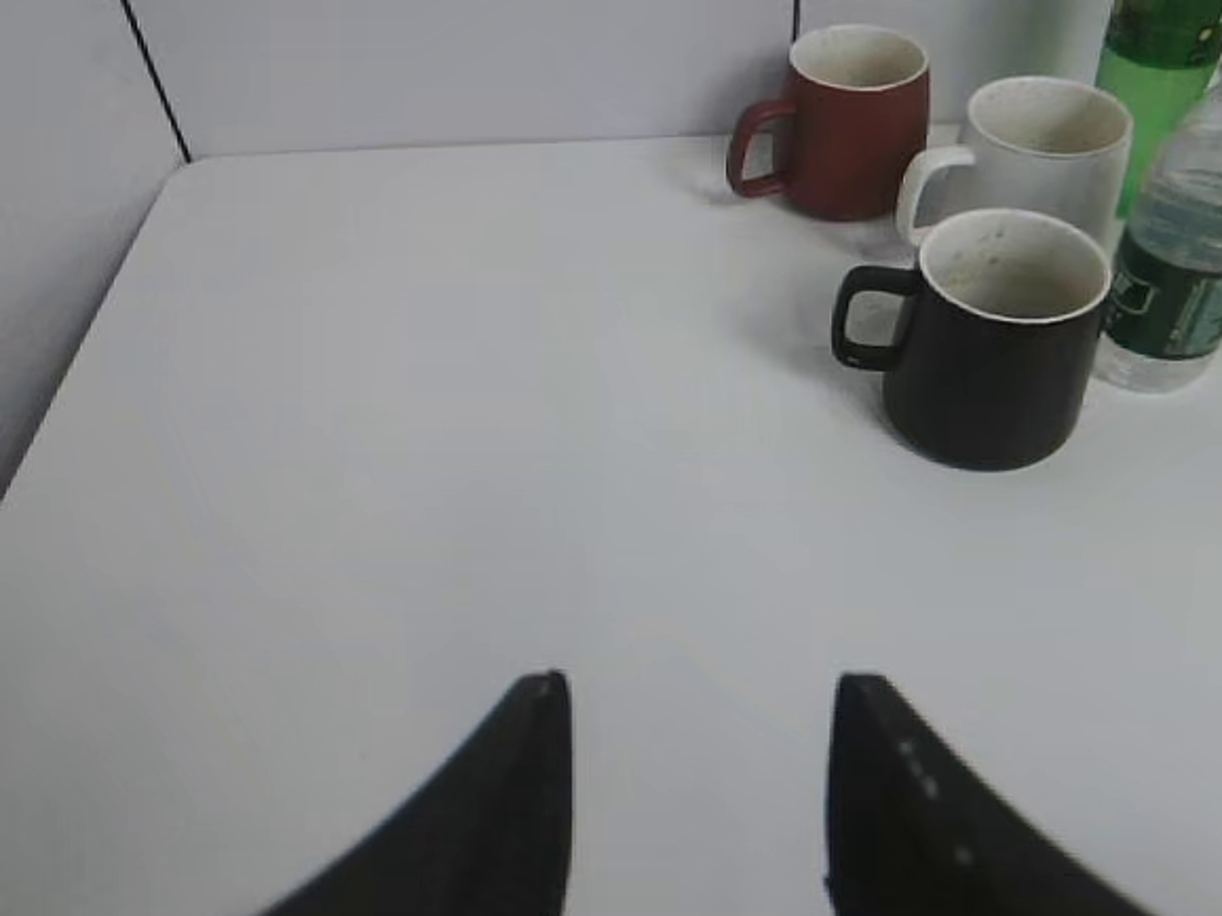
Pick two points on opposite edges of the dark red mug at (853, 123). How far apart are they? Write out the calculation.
True size: about 9.0 cm
Endpoints: (770, 100), (923, 143)
Size in pixels = sqrt((923 - 770)^2 + (143 - 100)^2) = 159 px
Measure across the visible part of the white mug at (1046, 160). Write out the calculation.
True size: about 10.2 cm
Endpoints: (914, 160), (1125, 160)
Size in pixels = 1125 - 914 = 211 px
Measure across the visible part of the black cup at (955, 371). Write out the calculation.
True size: about 11.6 cm
Endpoints: (936, 459), (991, 210)
Size in pixels = sqrt((991 - 936)^2 + (459 - 210)^2) = 255 px
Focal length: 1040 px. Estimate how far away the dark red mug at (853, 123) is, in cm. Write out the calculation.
Distance from the camera = focal length * true size / size in pixels = 1040 * 9.0 / 159 = 58.9 cm
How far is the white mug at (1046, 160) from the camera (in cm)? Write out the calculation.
Distance from the camera = focal length * true size / size in pixels = 1040 * 10.2 / 211 = 50.3 cm
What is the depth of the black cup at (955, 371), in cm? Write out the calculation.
Distance from the camera = focal length * true size / size in pixels = 1040 * 11.6 / 255 = 47.3 cm
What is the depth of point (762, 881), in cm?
35.0
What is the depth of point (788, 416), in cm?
50.6
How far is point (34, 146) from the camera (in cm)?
54.7
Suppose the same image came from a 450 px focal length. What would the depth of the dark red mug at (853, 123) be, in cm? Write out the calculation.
Distance from the camera = focal length * true size / size in pixels = 450 * 9.0 / 159 = 25.5 cm
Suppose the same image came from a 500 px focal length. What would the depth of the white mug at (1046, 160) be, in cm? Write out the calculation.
Distance from the camera = focal length * true size / size in pixels = 500 * 10.2 / 211 = 24.2 cm
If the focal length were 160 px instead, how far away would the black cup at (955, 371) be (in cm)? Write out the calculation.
Distance from the camera = focal length * true size / size in pixels = 160 * 11.6 / 255 = 7.3 cm
